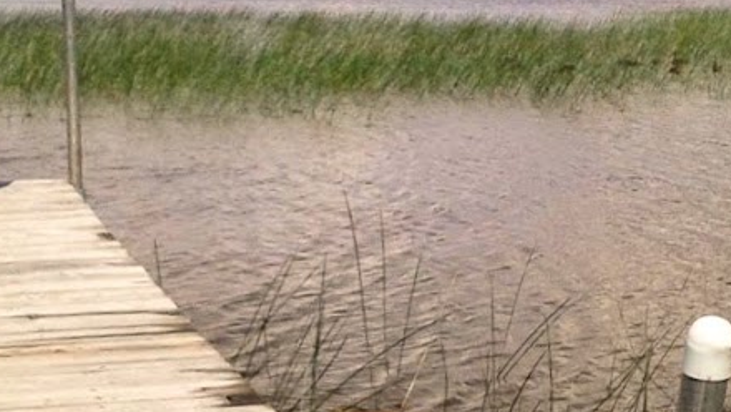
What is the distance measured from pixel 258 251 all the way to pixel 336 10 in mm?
25519

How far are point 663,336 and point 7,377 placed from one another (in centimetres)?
388

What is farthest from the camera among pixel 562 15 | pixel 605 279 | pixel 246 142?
pixel 562 15

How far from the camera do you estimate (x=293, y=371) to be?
7.02m

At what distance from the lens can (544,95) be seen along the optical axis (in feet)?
59.1

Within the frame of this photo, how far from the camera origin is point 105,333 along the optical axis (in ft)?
17.5

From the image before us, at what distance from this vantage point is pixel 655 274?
360 inches

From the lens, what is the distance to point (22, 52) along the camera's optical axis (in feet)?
62.6

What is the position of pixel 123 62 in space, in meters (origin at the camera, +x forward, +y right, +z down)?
(18.15, -2.76, -1.64)

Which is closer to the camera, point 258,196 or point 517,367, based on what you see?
point 517,367

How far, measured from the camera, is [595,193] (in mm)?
11899

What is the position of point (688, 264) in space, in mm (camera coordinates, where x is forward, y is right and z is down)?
(9435, 1899, 345)

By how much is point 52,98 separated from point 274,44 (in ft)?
14.5

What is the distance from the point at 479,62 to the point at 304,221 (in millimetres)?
9686

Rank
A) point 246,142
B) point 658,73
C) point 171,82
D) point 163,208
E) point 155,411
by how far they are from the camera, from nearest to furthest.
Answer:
point 155,411 < point 163,208 < point 246,142 < point 171,82 < point 658,73

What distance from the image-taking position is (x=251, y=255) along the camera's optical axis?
947 cm

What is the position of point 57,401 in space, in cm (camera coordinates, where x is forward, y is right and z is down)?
(450, -86, 55)

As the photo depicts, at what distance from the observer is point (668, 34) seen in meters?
25.0

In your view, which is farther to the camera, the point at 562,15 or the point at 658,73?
the point at 562,15

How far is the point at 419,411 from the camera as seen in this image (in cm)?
644

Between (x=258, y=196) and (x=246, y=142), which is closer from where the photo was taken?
(x=258, y=196)

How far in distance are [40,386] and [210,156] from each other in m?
8.56

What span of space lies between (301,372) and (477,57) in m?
13.6
